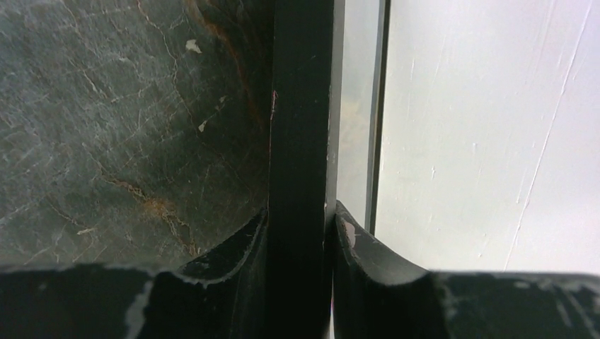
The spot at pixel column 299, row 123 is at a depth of 110 millimetres.
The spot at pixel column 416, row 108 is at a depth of 469 millimetres.
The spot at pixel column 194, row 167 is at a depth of 196 millimetres.
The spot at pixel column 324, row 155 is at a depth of 110 millimetres.
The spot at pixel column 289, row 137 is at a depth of 111 millimetres.
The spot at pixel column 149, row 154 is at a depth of 166 millimetres.
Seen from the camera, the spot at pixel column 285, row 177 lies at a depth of 112 millimetres.
